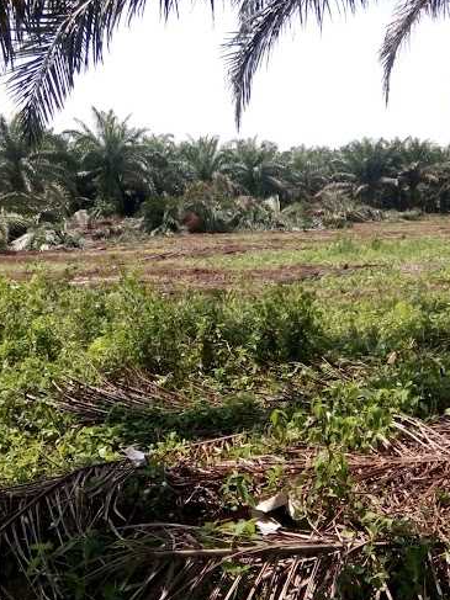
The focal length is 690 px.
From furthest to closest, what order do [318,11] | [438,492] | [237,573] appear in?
[318,11] → [438,492] → [237,573]

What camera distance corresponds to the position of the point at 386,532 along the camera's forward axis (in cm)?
220

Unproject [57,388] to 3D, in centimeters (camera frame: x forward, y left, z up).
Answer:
(443, 108, -57)

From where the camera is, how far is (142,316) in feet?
17.8

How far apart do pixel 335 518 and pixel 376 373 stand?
6.14 ft

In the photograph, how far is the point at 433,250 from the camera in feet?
44.4

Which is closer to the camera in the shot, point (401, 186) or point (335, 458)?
point (335, 458)

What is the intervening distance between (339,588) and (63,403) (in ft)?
8.37

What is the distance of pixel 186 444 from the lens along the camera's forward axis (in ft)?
10.5

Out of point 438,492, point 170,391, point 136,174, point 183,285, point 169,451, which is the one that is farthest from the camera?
point 136,174

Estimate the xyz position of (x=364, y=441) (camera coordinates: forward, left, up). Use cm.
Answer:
(292, -58, -59)

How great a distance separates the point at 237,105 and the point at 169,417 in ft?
14.7

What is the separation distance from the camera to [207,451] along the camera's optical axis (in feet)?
10.3

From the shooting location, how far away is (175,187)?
99.5ft

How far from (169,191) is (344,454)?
28.1 m

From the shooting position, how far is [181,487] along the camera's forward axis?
8.78 feet

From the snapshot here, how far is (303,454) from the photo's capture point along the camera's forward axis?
291 cm

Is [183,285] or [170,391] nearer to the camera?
[170,391]

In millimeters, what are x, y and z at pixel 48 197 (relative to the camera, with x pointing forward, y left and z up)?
(23910, 6096, 3535)

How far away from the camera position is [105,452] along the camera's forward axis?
3323 mm

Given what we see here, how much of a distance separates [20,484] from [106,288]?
6452 millimetres

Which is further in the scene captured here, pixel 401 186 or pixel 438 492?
pixel 401 186

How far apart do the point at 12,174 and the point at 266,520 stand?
933 inches
